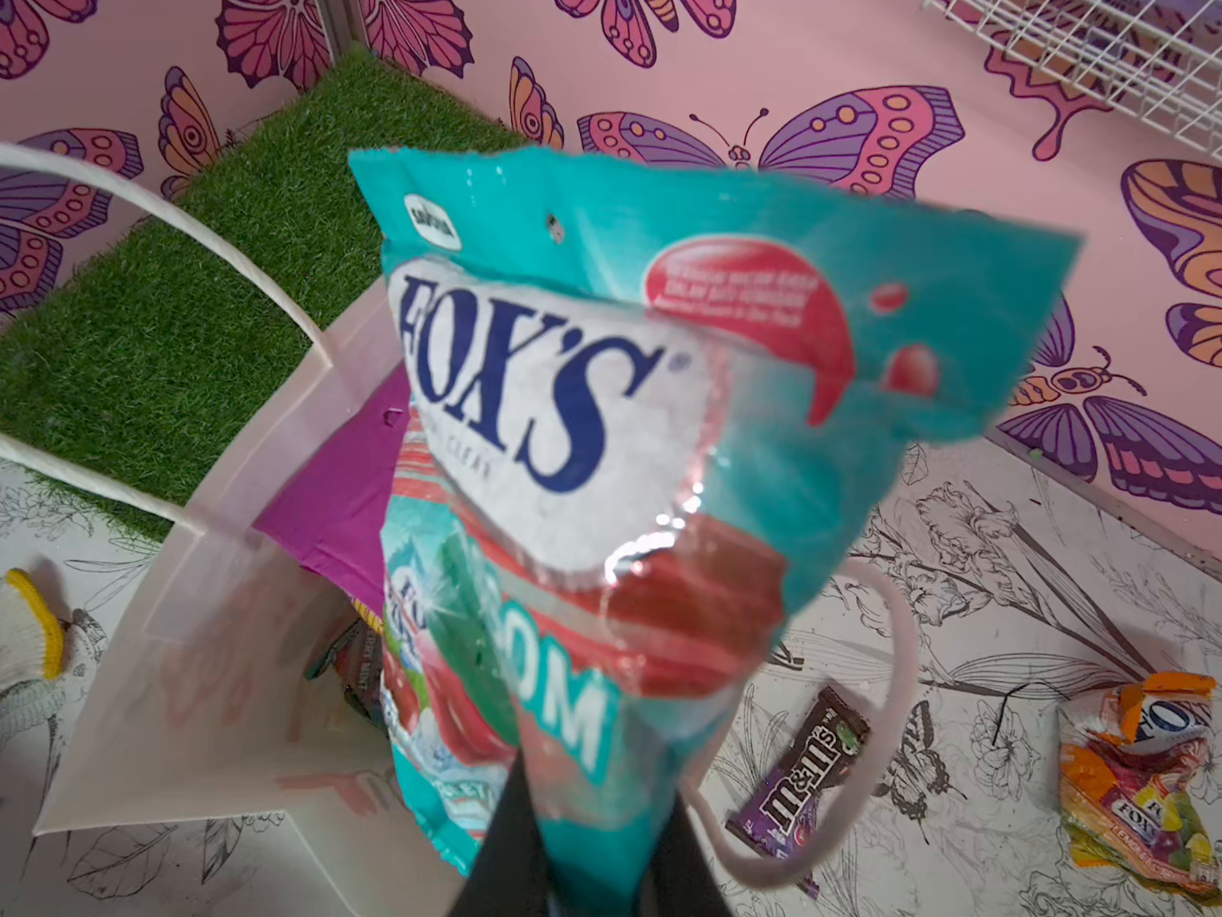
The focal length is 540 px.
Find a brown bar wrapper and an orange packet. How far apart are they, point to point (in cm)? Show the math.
Brown bar wrapper: at (804, 784), depth ~ 37.6 cm
Orange packet: at (1133, 776), depth ~ 37.6 cm
Offset in the image plane ~ 23.0 cm
Depth offset = 37.6 - 37.6 = 0.0 cm
Distance = sqrt(offset in the image plane**2 + depth offset**2) = sqrt(23.0**2 + 0.0**2) = 23.0 cm
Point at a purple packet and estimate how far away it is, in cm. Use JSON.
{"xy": [339, 493], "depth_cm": 20.5}
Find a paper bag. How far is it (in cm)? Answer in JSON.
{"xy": [207, 667], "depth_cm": 19.4}
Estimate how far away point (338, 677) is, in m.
0.325
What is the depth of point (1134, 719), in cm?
38.5
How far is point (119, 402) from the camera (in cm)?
42.7
